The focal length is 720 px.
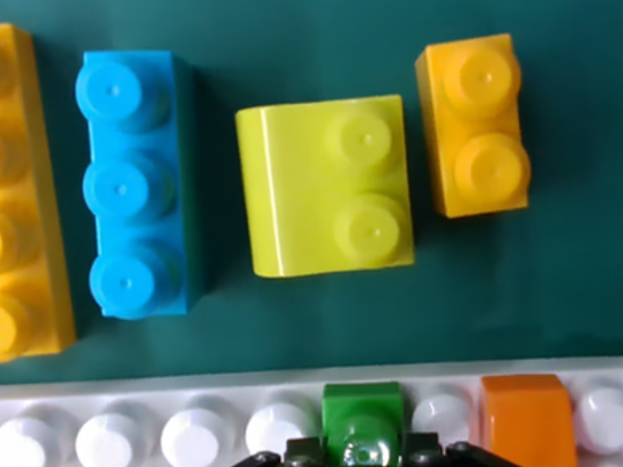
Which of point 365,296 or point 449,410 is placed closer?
point 449,410

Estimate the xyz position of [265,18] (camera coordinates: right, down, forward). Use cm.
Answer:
(-1.9, -8.8, 30.2)

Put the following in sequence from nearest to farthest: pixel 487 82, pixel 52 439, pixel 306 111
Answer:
1. pixel 487 82
2. pixel 306 111
3. pixel 52 439

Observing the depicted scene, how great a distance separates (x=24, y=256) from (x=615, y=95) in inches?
9.77

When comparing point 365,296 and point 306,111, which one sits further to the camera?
point 365,296

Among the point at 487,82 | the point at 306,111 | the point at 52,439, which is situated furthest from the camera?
the point at 52,439

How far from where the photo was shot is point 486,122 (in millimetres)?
258

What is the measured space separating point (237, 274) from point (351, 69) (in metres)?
0.099

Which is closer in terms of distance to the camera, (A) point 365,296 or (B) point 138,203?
(B) point 138,203

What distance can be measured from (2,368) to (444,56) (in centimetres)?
22.4

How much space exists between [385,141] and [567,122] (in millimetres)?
100

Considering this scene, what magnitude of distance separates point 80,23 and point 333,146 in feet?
0.413

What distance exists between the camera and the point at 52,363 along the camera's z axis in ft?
1.048

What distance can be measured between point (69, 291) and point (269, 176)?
10.6cm

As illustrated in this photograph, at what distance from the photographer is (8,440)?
11.28 inches

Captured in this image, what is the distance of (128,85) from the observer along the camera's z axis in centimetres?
24.9

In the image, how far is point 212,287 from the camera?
31.4 centimetres

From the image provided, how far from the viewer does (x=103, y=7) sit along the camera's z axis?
0.304 meters

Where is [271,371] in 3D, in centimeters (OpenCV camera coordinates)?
(-1.7, 6.0, 31.6)

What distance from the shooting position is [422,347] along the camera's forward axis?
12.33 inches

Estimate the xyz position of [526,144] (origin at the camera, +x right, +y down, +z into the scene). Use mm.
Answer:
(91, -38, 303)

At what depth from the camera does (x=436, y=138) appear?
0.879 ft

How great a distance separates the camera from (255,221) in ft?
0.912
